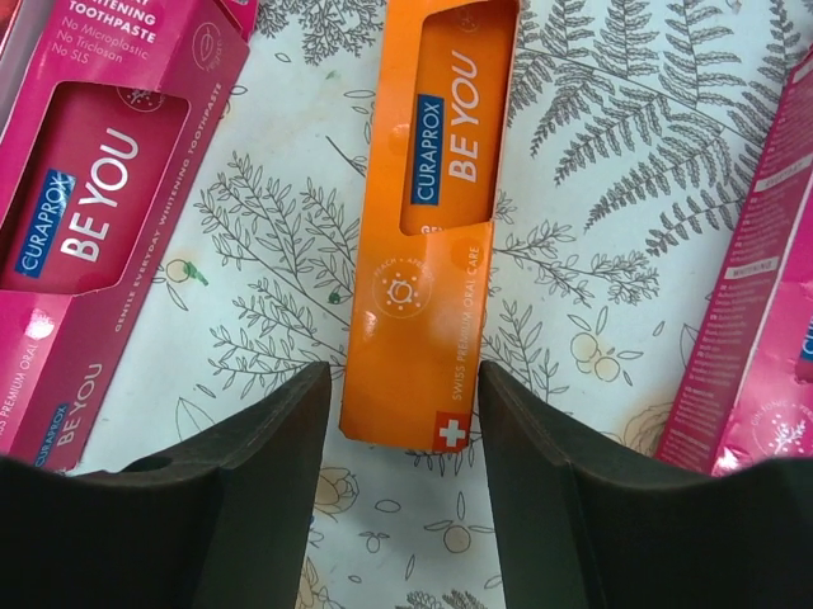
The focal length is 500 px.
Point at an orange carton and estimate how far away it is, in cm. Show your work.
Position in the image: (427, 227)
Endpoints: (364, 213), (493, 227)
Apparent size = √((493 − 364)² + (227 − 213)²) = 130 px
Actual size ≈ 3.4 cm
Distance from the camera = focal length × actual size / apparent size = 500 × 3.4 / 130 = 13.1 cm
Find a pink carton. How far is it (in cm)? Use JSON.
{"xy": [128, 83], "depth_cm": 13.6}
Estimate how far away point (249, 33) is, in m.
0.168
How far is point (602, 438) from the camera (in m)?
0.090
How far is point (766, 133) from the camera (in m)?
0.164
